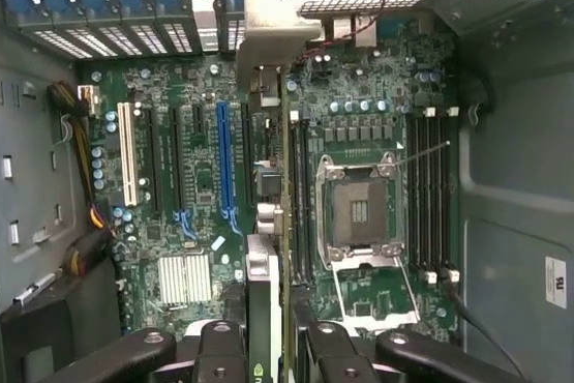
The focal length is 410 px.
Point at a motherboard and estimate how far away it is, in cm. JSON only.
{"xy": [186, 157], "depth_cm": 35.4}
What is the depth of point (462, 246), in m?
0.364
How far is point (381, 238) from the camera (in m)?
0.363
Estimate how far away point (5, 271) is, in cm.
22.3
